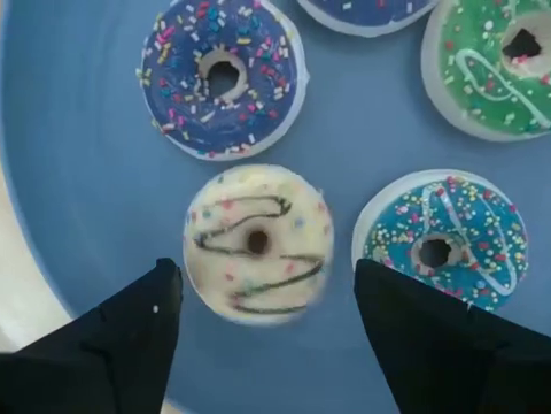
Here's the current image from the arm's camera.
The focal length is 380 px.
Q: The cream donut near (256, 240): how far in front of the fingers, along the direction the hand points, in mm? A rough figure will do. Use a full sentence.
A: Moving straight along its axis, the tool tip reaches the level of the cream donut near (256, 240) after 8 millimeters.
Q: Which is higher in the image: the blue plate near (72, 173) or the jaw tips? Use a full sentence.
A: The blue plate near (72, 173) is higher in the image.
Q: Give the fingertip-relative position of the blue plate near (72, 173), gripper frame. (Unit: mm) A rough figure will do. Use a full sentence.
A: The displacement from the fingertips to the blue plate near (72, 173) in the end-effector frame is 62 millimeters left, 25 millimeters up and 20 millimeters forward.
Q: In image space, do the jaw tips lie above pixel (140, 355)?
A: Yes.
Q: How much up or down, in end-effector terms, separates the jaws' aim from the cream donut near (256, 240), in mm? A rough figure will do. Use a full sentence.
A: The up/down move of the end effector in its own frame that lines it up with the cream donut near (256, 240) is 7 millimeters up.
